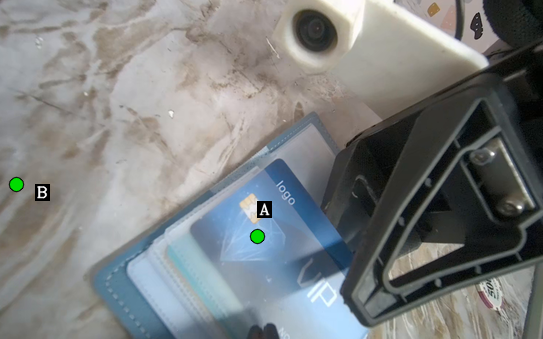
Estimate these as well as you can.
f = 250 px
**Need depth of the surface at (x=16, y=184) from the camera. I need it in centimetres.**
8.4

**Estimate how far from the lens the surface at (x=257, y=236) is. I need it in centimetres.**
10.5

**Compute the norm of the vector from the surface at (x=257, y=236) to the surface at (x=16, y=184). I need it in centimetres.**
9.0

